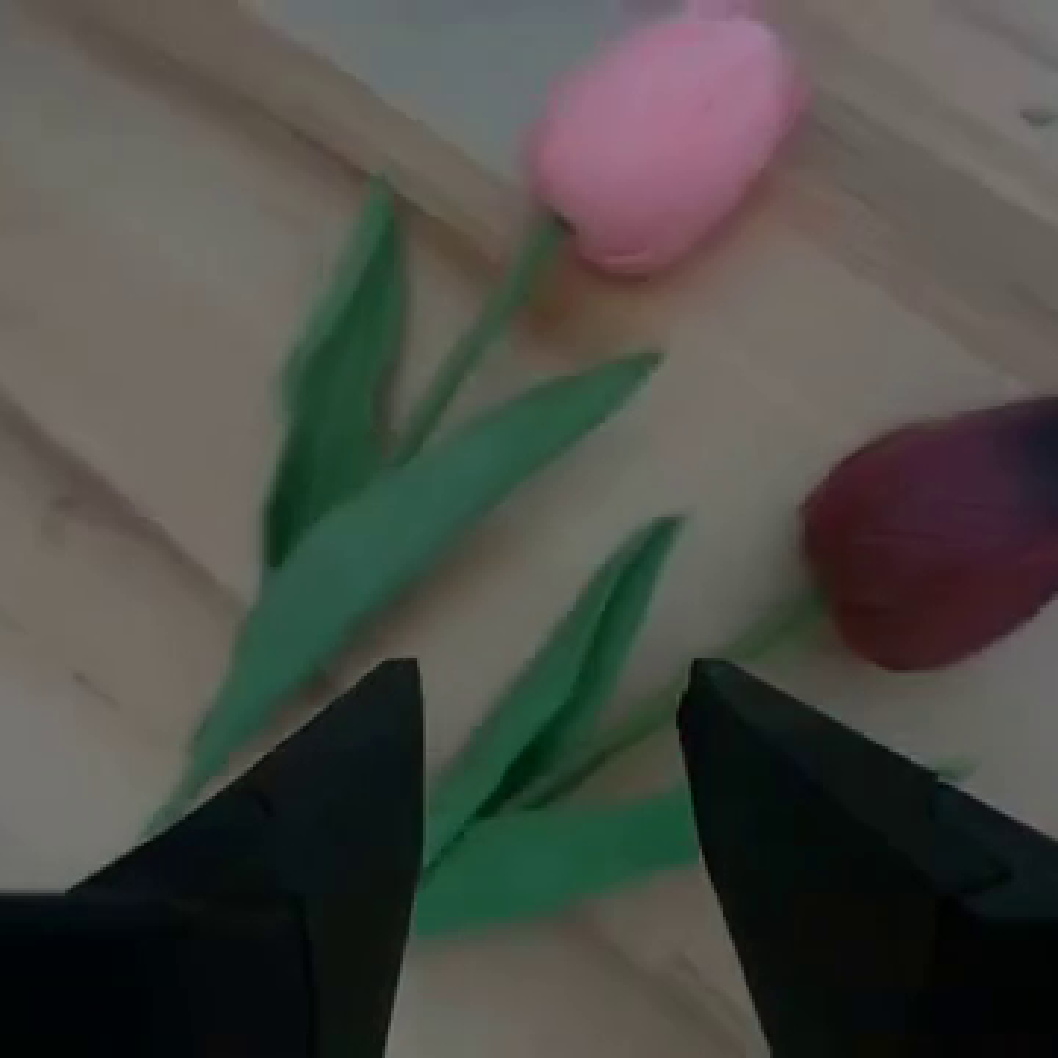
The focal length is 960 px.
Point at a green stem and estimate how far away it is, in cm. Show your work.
Pixel: (545, 236)
Edges: (397, 459), (560, 217)
Apparent size = √((560 − 397)² + (459 − 217)²) = 292 px
Actual size ≈ 5.2 cm
Depth = focal length × actual size ÷ apparent size = 960 × 5.2 ÷ 292 = 17.1 cm
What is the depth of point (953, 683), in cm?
15.2
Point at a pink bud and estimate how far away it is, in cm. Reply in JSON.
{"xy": [662, 127], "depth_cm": 15.4}
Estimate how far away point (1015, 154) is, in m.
0.160
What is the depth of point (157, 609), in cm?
17.9
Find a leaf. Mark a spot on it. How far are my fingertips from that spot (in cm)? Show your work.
Where the fingertips would meet: at (567, 695), depth ≈ 10.9 cm
Leaf: at (553, 703), depth ≈ 16.0 cm
Forward = object depth − fingertip depth = 16.0 − 10.9 = 5.1 cm
Right of the fingertips ≈ 0.3 cm
Down from the fingertips ≈ 1.0 cm
Total distance = √(forward² + right² + down²) = √(5.1² + 0.3² + 1.0²) = 5.2 cm
